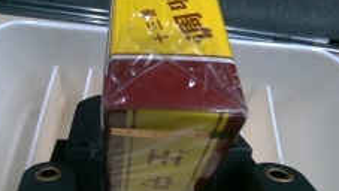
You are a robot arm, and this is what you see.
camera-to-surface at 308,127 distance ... 25.0 centimetres
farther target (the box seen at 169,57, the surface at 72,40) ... the surface at 72,40
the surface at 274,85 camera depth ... 25.2 centimetres
